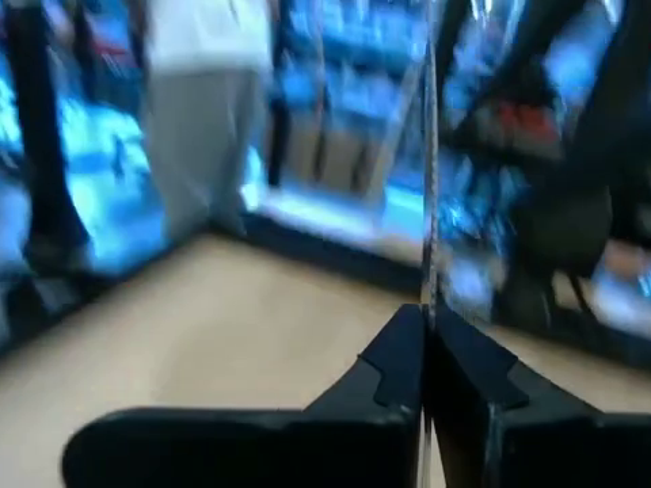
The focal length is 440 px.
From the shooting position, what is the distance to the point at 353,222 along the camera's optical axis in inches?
22.80

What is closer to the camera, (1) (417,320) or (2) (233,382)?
(1) (417,320)

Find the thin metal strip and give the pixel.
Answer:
[429,161]

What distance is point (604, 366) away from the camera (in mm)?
411

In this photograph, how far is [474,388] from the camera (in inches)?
2.43

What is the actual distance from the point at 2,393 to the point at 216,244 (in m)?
0.243

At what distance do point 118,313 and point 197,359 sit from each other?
8.7 cm

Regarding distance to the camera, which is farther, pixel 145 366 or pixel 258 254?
pixel 258 254

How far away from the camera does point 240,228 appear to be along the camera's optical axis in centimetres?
52.2

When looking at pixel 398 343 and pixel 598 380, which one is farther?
pixel 598 380

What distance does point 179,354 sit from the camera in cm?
35.1

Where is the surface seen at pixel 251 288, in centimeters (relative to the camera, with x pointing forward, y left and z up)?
(44.2, 7.1, -4.3)

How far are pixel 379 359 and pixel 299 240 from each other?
44.3 cm

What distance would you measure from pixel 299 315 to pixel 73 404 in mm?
184

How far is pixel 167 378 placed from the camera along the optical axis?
1.074 feet

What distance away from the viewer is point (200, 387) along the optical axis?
32.5 centimetres

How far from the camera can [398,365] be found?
71 millimetres

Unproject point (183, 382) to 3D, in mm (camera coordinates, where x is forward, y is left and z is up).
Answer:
(327, 101, -101)
